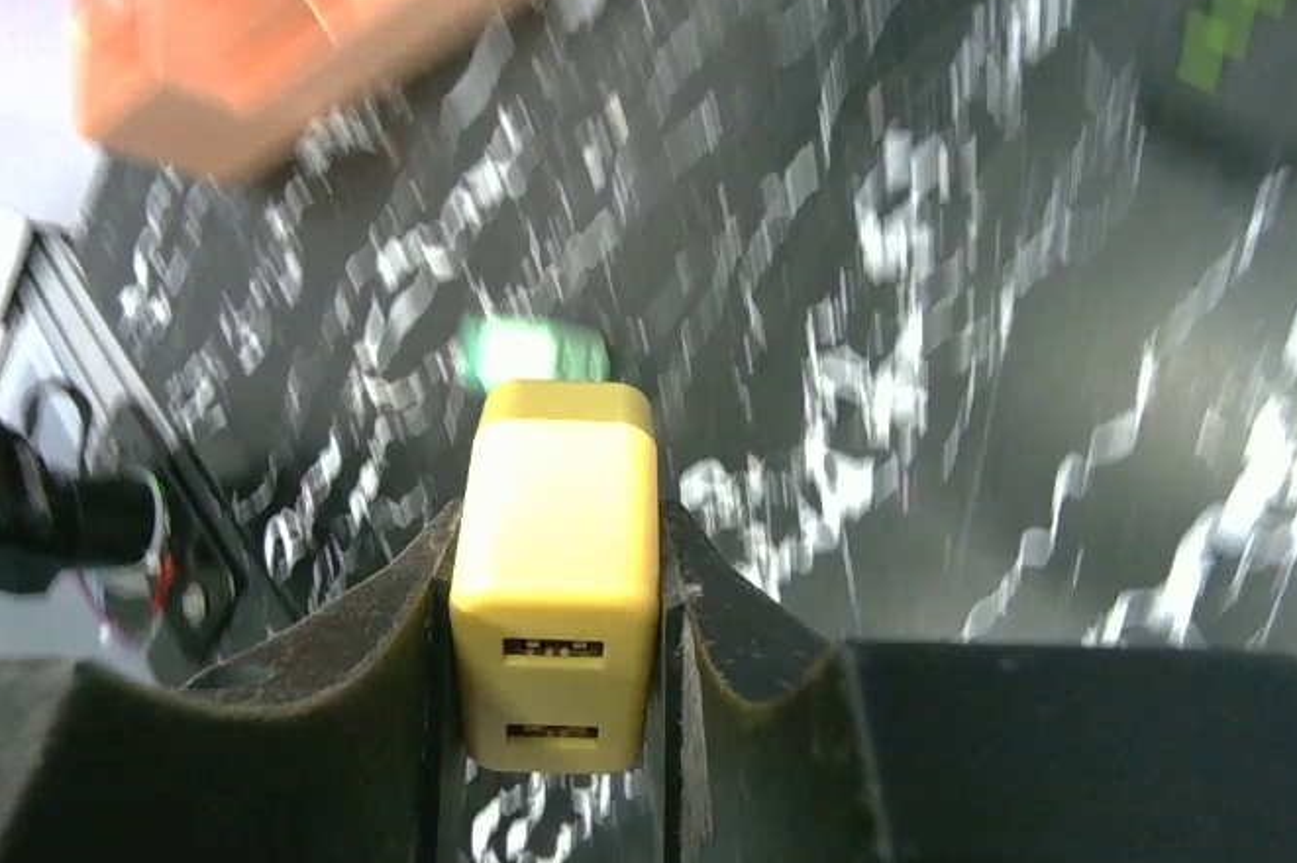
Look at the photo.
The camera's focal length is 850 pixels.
To fit around the yellow two-port USB plug, the fingers should spread 2.5 cm.
Lengthwise, the yellow two-port USB plug comes in at around 5.7 cm.
Seen from the camera, the yellow two-port USB plug lies at a depth of 10.9 cm.
